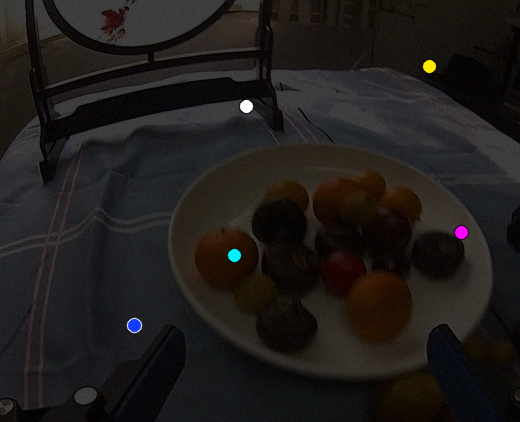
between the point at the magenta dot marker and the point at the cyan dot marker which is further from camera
point at the magenta dot marker
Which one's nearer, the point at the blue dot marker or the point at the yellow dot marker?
point at the blue dot marker
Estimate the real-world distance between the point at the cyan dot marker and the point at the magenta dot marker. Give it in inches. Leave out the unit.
7.7
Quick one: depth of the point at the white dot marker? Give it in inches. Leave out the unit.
21.4
